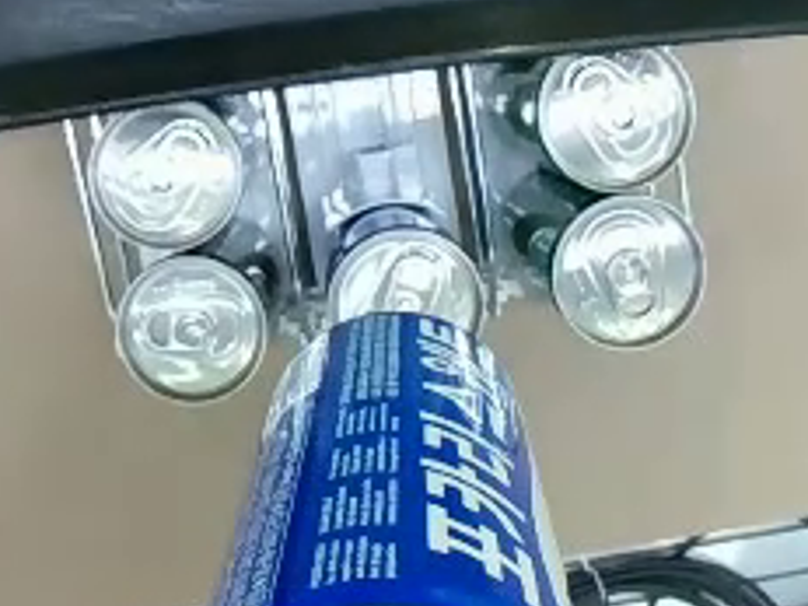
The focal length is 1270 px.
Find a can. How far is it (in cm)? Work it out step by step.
Pixel: (169, 162)
Edges: (92, 176), (243, 176)
Size in the image = 243 - 92 = 151 px
True size ≈ 5.1 cm
Depth = focal length × true size / size in the image = 1270 × 5.1 / 151 = 42.9 cm
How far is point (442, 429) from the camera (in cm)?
18.5
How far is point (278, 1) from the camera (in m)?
0.343
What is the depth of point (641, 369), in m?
0.557
